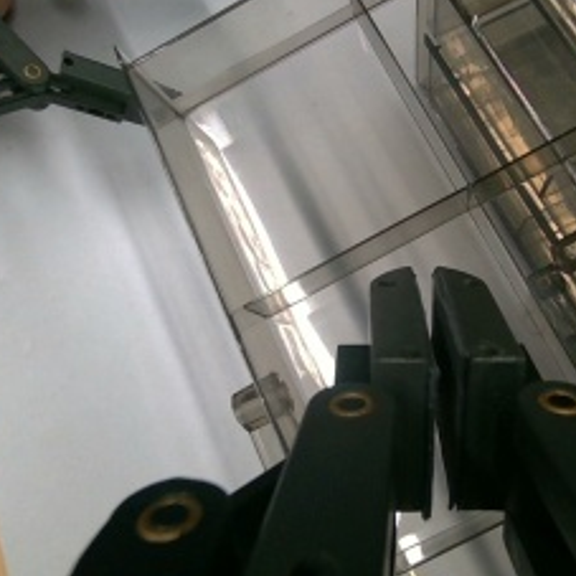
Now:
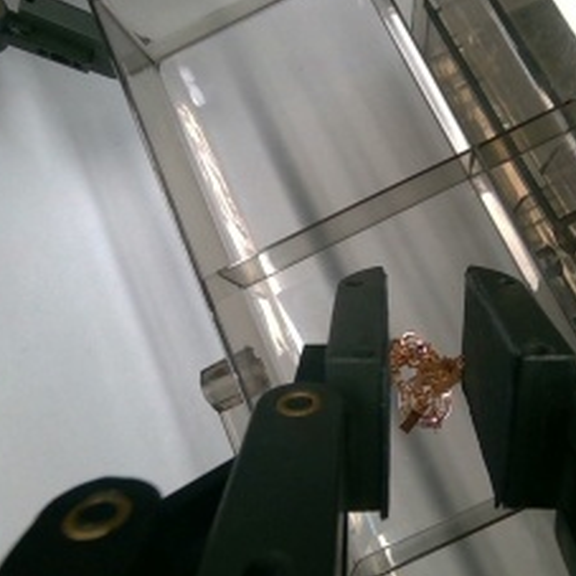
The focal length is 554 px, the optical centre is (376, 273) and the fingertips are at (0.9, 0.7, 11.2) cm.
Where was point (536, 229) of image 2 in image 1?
[541, 247]
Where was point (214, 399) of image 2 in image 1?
[244, 420]
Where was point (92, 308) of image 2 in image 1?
[131, 336]
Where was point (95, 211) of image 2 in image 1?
[130, 246]
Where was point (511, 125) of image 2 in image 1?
[512, 154]
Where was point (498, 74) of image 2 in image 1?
[496, 103]
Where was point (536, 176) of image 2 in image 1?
[536, 200]
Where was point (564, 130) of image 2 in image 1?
[558, 159]
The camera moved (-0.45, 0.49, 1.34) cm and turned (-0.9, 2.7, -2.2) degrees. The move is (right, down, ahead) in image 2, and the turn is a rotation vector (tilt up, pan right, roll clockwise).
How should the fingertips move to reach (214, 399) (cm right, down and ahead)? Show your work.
Match in image 1: (244, 420)
Lens distortion: small
Corrected for the turn = (244, 420) rotated by (0.9, -2.7, 2.2) degrees = (211, 407)
Parallax in y = 407 - 399 = 8 px, too small to triangulate
Estimated depth ≈ 11.8 cm
Right of the camera = (x - centre x) · depth / focal length = (214 - 376) · 11.8 / 554 = -3.5 cm
Down from the camera = (y - centre y) · depth / focal length = (399 - 273) · 11.8 / 554 = 2.7 cm
From the fingertips = (right, down, depth) - fingertips = (-3.5, 2.7, 11.8) - (0.9, 0.7, 11.2) = (-4.4, 2.0, 0.6) cm
If I closed now, would that point be between the fingertips? no
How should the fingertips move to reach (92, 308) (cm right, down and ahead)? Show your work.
Match in image 1: (131, 336)
Lens distortion: small
Corrected for the turn = (131, 336) rotated by (0.9, -2.7, 2.2) degrees = (97, 318)
Parallax in y = 318 - 308 = 10 px
Pixels from centre = 318 - 273 = 45 px
Depth = (focal length · move down - pixels from centre · move ahead) / parallax = (554 · 0.49 - 45 · 1.34) / 10 = (271.46 - 60.3) / 10 = 211.16 / 10 = 21.1 cm
Right of the camera = (x - centre x) · depth / focal length = (92 - 376) · 21.1 / 554 = -10.8 cm
Down from the camera = (y - centre y) · depth / focal length = (308 - 273) · 21.1 / 554 = 1.3 cm
From the fingertips = (right, down, depth) - fingertips = (-10.8, 1.3, 21.1) - (0.9, 0.7, 11.2) = (-11.7, 0.6, 9.9) cm
If I closed now, would that point be between the fingertips? no
